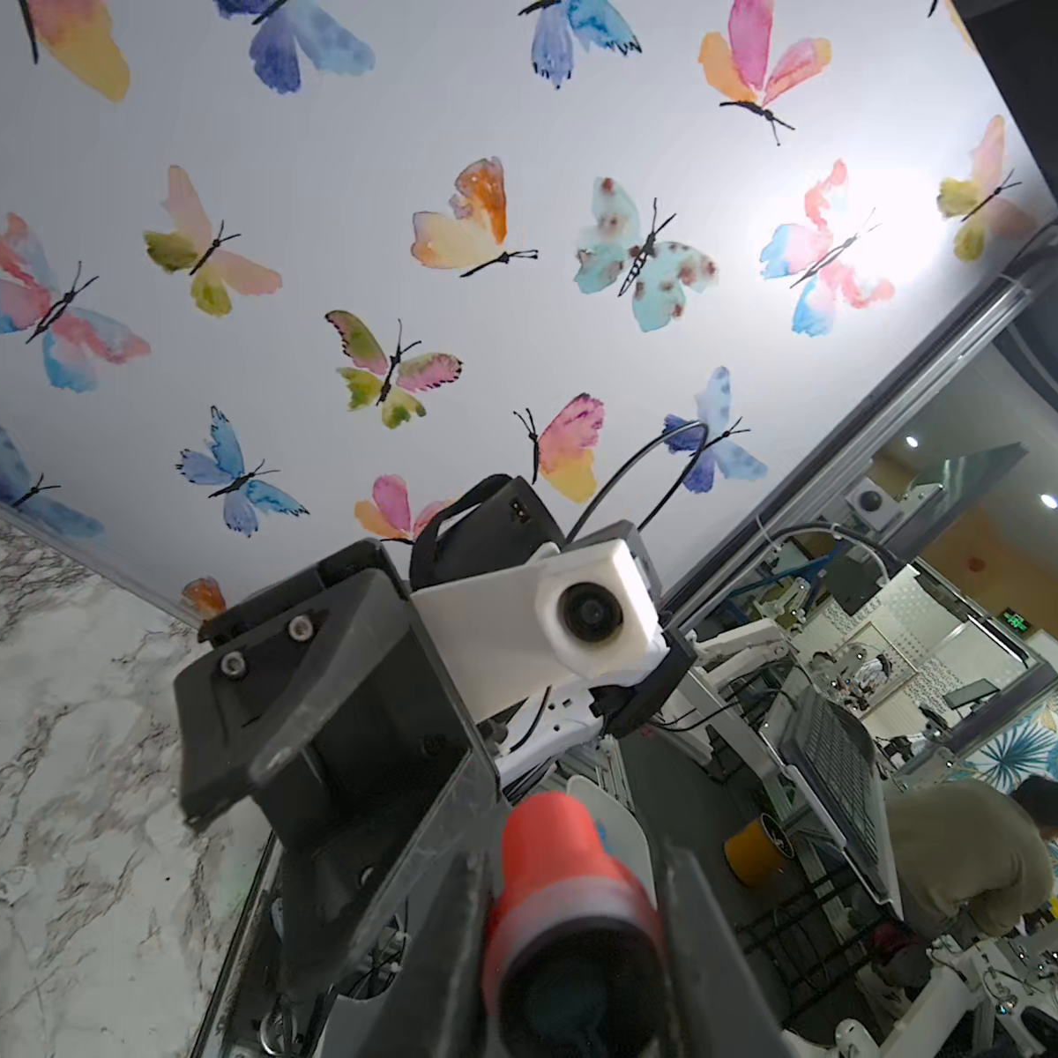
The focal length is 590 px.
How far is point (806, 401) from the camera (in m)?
0.700
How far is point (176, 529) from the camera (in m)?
0.708
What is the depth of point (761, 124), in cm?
57.3
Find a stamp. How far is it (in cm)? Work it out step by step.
Location: (571, 903)
Edge pixels: (489, 924), (660, 924)
Apparent span = 660 − 489 = 171 px
Physical span ≈ 2.3 cm
Distance from the camera = focal length × physical span / apparent span = 590 × 2.3 / 171 = 7.9 cm
